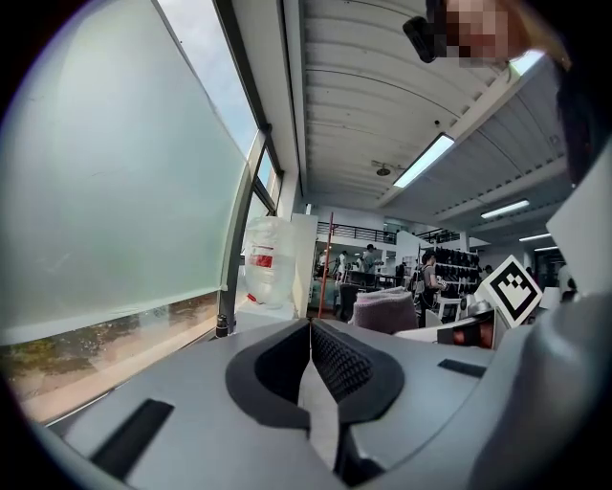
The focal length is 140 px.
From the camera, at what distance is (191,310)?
33.61 inches

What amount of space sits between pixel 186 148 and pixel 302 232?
5.618 feet

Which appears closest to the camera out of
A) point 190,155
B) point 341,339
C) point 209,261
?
point 341,339

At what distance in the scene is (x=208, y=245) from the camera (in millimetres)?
957

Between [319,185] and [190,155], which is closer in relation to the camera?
[190,155]

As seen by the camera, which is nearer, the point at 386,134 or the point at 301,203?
the point at 386,134

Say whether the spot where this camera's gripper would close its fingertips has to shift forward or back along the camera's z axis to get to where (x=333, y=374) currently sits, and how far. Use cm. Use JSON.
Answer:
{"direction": "back", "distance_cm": 3.6}

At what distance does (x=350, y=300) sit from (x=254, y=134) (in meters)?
2.266

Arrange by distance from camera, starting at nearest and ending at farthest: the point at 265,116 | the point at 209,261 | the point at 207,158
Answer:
the point at 207,158
the point at 209,261
the point at 265,116

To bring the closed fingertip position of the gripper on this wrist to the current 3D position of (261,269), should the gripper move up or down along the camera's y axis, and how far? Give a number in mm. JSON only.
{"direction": "down", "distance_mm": 54}

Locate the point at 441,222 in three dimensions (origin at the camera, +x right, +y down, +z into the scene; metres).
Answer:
(3.718, -0.697, 3.166)

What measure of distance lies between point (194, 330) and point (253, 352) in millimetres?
1313

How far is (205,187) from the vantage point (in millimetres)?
814

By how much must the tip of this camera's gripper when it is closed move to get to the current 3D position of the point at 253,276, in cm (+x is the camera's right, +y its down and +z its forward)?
(-27.9, 9.0, 58.1)

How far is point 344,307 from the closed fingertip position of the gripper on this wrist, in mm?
1914

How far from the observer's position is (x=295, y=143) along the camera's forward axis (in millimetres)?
1650

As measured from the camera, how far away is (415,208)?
3120mm

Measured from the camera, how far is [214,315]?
3.638 feet

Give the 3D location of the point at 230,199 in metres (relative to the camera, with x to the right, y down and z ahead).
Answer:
(-0.680, -0.423, 1.154)

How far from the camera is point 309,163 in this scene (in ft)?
7.791

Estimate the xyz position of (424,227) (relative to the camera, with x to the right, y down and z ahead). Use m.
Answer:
(3.474, -0.605, 3.637)

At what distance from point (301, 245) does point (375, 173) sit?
187.5 cm

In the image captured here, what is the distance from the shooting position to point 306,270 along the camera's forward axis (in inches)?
82.66

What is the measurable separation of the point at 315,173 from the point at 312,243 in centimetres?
149.8

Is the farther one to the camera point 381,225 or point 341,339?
point 381,225

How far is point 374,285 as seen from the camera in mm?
1640

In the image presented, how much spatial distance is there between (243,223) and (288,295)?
0.804m
